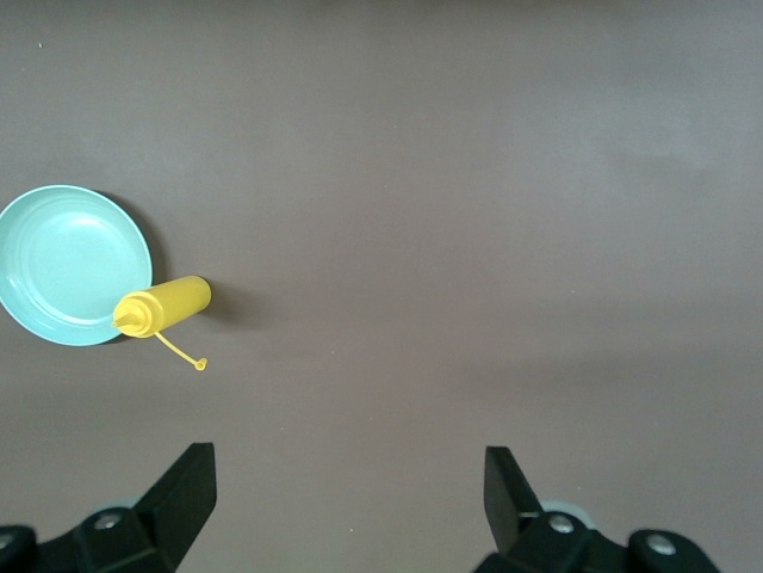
Camera view: the yellow squeeze bottle left or right of the gripper? Left.
Estimate depth: the yellow squeeze bottle. (Unit: m) No need to be exact. 0.45 metres.
